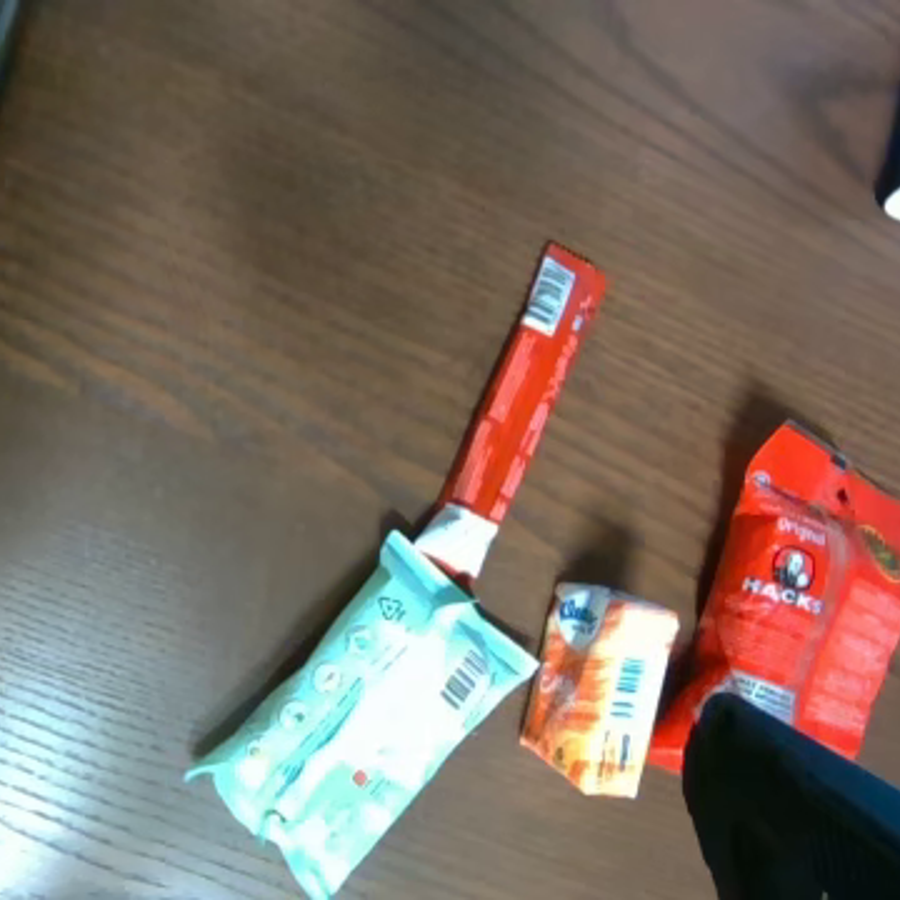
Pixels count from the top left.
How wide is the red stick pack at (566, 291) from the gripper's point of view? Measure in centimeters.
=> Somewhere near 2.8 centimeters.
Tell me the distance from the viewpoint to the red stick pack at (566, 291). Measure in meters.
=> Looks like 0.354 meters.
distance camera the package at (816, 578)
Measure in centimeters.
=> 33.3 centimeters or so.
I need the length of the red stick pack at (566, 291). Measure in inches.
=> Probably 5.7 inches.
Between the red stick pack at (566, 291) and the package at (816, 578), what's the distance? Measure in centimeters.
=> 15.8 centimeters
